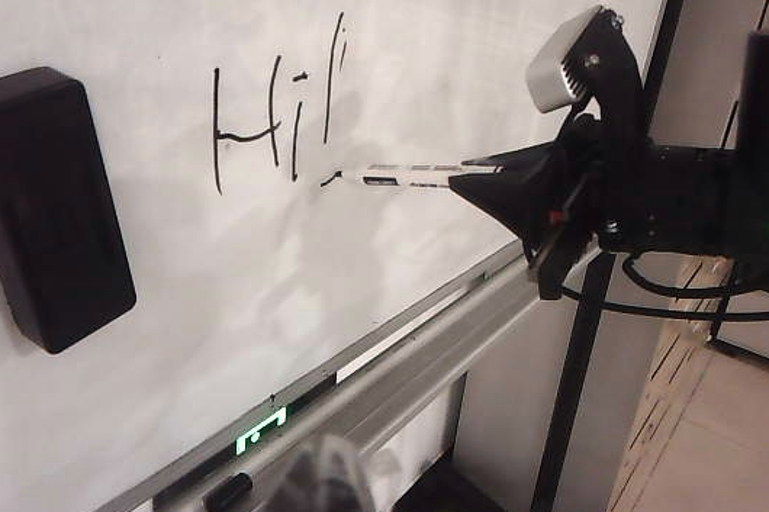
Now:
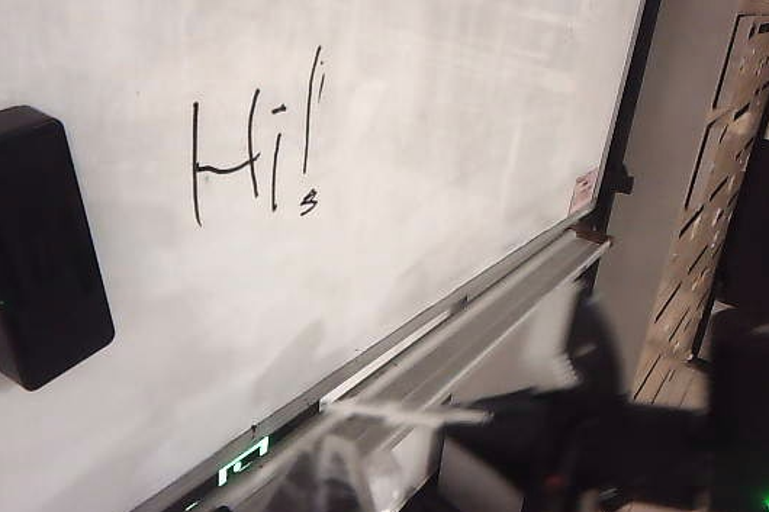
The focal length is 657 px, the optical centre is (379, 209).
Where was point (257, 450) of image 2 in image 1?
[275, 420]
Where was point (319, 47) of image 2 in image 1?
[342, 13]
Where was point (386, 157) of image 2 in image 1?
[407, 129]
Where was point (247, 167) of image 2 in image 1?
[268, 135]
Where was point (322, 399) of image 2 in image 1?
[340, 371]
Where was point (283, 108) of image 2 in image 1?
[304, 75]
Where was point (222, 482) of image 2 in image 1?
[240, 451]
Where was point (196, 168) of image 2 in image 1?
[217, 136]
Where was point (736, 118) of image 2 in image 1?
hidden
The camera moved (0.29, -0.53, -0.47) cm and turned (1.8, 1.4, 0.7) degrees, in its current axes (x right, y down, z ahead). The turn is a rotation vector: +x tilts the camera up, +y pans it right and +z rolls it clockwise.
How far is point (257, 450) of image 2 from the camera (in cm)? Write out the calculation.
Same point in image 1: (275, 420)
Lens distortion: small
With the camera's turn undone = (275, 420) rotated by (-1.8, -1.4, -0.7) degrees = (260, 445)
Parallax in y = 445 − 450 = -5 px, too small to triangulate
Depth ≈ 52.5 cm
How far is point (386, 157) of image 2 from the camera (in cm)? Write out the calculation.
Same point in image 1: (407, 129)
Lens distortion: small
With the camera's turn undone = (407, 129) rotated by (-1.8, -1.4, -0.7) degrees = (390, 150)
Parallax in y = 150 − 157 = -7 px, too small to triangulate
Depth ≈ 54.7 cm
